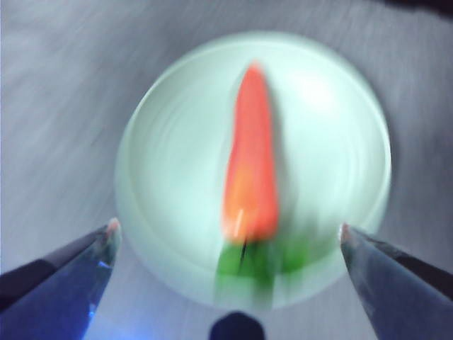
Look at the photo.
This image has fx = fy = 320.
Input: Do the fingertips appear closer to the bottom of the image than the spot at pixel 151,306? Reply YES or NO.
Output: NO
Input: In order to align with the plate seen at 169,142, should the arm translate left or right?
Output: left
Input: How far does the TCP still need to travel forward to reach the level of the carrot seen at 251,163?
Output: 99 millimetres
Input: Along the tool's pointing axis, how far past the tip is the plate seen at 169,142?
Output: 155 millimetres
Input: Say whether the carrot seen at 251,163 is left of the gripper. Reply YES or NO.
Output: NO
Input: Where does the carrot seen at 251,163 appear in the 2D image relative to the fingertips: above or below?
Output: above
